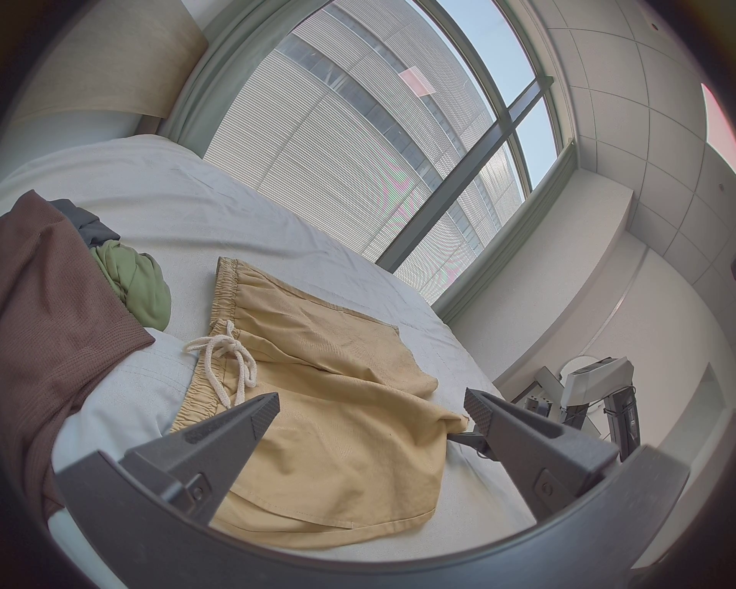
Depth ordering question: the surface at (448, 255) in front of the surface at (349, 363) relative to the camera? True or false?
false
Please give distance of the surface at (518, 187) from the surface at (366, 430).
7.8 ft
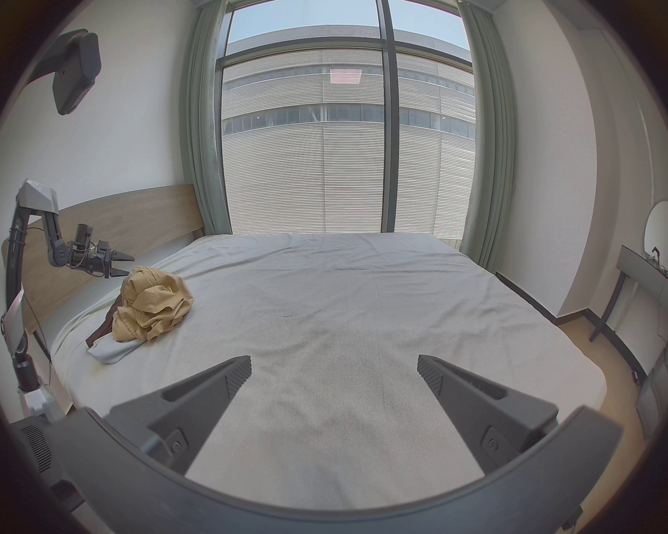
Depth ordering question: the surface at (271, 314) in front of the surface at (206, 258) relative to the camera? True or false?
true
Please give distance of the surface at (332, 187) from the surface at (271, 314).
3.9 ft
